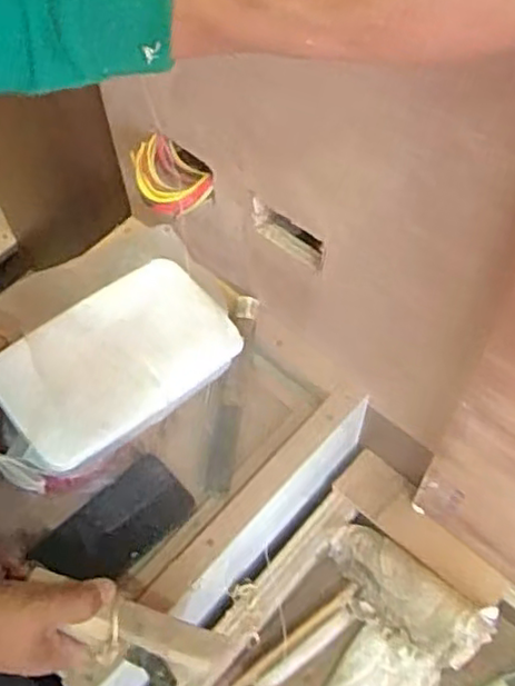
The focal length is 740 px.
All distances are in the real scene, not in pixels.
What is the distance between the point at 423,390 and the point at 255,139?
0.259 meters

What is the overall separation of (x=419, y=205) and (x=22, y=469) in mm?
400

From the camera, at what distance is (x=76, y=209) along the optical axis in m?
1.163

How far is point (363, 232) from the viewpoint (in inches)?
22.32

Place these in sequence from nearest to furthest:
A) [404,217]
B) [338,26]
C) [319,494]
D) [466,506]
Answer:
[338,26], [404,217], [466,506], [319,494]

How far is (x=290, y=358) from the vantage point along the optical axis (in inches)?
31.09

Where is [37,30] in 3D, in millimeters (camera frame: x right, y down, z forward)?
(-93, -131, 300)

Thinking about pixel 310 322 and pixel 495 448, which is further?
pixel 310 322

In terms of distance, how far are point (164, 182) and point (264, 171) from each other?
0.126 m

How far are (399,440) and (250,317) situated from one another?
220mm

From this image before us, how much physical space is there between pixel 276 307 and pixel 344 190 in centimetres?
23.3

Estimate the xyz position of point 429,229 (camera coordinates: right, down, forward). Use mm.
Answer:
(116, -77, 504)

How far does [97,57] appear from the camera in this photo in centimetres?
31.4

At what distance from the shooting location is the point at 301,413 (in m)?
0.750

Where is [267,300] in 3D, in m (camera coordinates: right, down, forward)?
(0.009, -0.045, 0.770)

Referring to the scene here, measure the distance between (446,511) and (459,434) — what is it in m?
0.174

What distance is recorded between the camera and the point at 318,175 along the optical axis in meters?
0.556

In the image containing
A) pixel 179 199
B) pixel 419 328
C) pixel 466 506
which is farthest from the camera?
pixel 466 506

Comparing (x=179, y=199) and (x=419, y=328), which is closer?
(x=419, y=328)

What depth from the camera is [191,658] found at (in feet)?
1.949

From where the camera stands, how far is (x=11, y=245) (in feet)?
4.572

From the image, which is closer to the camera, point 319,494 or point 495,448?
point 495,448

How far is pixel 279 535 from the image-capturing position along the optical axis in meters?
0.815
